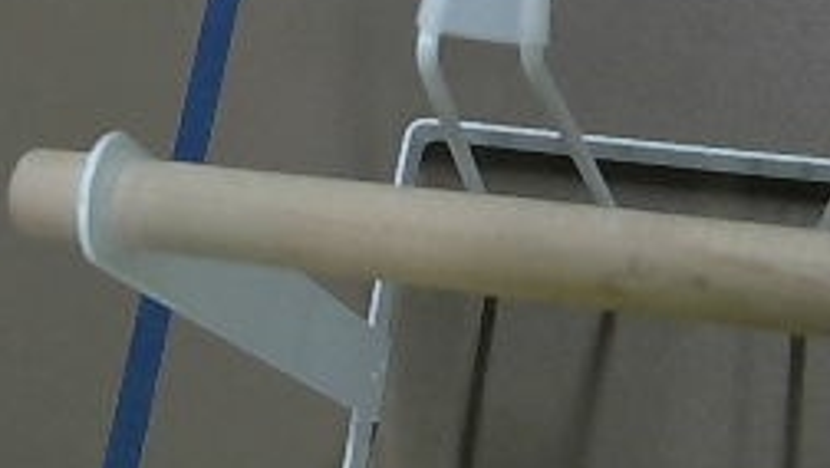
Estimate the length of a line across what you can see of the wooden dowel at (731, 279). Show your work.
Actual size: about 1.3 cm
Endpoints: (727, 325), (738, 220)
Size in the image = sqrt((738 - 727)^2 + (325 - 220)^2) = 106 px
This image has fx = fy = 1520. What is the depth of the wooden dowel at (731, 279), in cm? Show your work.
Depth = focal length * actual size / size in the image = 1520 * 1.3 / 106 = 18.6 cm
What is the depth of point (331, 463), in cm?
37.2
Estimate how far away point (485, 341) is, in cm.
37.1
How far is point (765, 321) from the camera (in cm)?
18.9
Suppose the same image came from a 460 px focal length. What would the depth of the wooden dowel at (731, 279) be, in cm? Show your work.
Depth = focal length * actual size / size in the image = 460 * 1.3 / 106 = 5.6 cm
